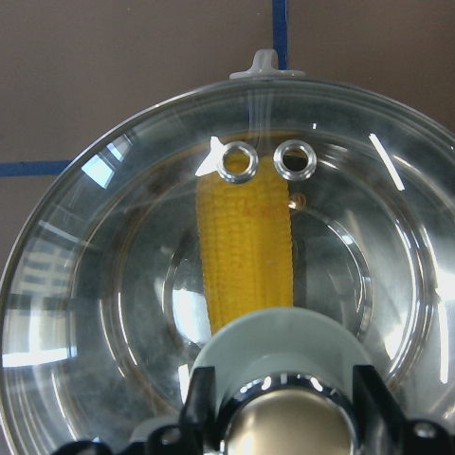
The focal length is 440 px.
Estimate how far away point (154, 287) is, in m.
0.274
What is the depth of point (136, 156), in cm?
19.0
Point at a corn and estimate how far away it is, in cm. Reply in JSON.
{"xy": [245, 217], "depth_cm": 22.0}
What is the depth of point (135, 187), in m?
0.203
